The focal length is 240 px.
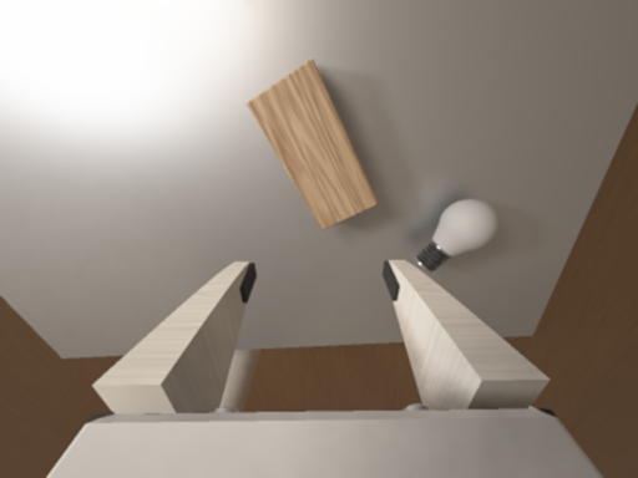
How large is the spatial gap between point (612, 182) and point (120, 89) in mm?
1375

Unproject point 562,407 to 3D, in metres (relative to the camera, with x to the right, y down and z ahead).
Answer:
(1.552, 1.075, 1.551)

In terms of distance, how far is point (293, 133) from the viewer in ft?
0.619

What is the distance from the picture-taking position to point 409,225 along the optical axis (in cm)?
26.1

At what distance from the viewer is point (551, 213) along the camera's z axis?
0.249 m

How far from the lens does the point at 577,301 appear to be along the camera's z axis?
3.703ft

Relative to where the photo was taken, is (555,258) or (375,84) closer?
(375,84)

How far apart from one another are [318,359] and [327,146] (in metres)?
1.423

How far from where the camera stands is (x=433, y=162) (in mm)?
229

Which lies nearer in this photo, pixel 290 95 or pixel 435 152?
pixel 290 95

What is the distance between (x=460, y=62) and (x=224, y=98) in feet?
0.635

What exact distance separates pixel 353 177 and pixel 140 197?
0.222 meters

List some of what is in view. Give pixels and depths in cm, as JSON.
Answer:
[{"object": "bulb", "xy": [460, 233], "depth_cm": 21.6}, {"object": "block", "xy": [313, 146], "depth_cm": 19.3}]

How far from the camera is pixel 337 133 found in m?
0.188

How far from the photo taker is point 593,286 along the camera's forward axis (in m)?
1.084

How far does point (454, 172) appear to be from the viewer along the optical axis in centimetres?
23.2

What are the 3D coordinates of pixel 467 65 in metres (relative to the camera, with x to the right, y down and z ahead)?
(0.117, -0.137, 0.192)
